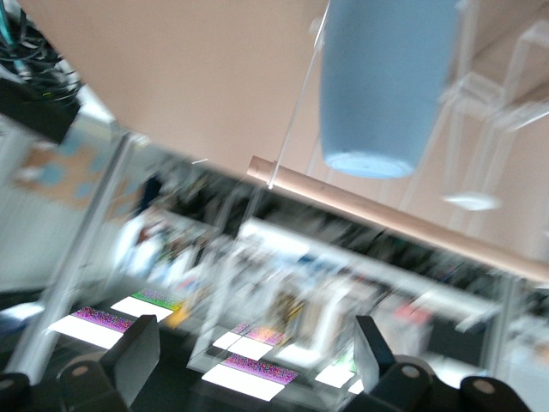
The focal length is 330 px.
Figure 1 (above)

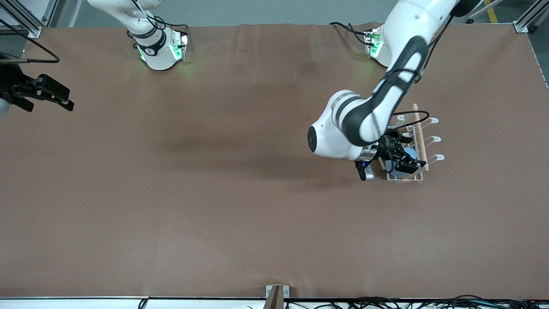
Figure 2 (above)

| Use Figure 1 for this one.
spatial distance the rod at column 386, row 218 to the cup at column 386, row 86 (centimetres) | 9.5 |
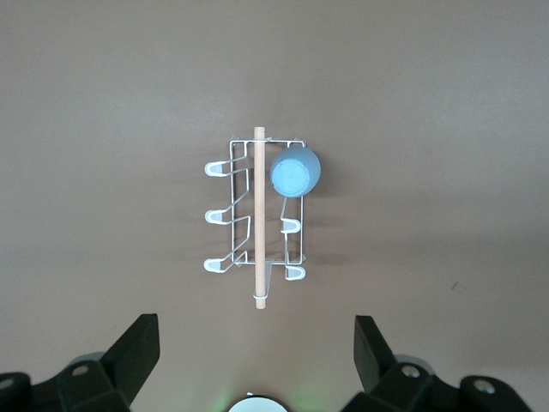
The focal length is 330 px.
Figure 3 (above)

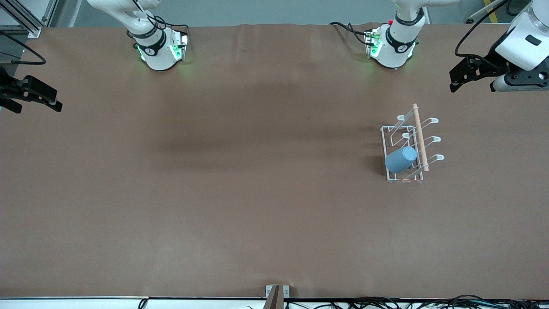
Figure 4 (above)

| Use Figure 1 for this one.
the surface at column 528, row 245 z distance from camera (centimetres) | 68.8 |
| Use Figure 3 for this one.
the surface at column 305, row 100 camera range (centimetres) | 58.6 |
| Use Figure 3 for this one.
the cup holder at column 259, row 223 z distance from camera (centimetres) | 44.7 |
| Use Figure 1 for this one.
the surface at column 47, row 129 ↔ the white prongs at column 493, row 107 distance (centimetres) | 85.5 |
